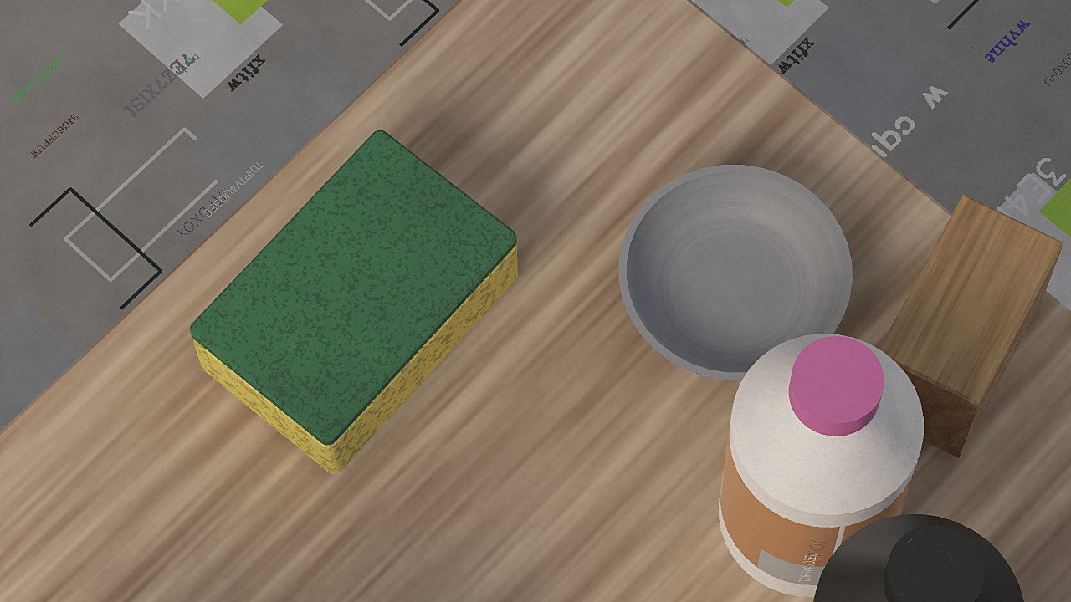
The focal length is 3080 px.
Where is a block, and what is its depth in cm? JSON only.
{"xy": [969, 316], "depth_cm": 108.7}
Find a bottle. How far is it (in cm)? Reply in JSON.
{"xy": [815, 456], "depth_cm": 100.8}
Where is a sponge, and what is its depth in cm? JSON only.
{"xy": [356, 301], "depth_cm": 111.3}
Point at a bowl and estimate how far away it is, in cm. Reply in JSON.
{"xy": [732, 268], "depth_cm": 115.3}
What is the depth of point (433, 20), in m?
2.071
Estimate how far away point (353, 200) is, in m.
1.128
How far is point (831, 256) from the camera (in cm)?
114.4
